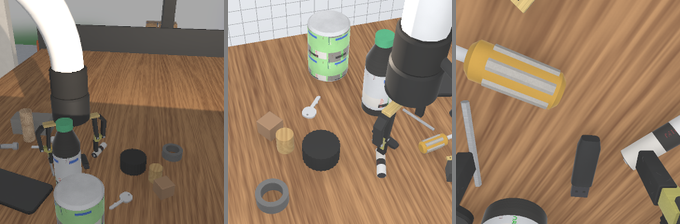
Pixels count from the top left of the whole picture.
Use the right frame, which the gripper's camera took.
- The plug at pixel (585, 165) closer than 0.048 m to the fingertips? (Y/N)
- Y.
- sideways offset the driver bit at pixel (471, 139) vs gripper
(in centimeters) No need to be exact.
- Left 5 cm.
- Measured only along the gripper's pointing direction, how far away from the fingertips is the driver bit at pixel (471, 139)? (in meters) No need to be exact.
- Around 0.01 m.
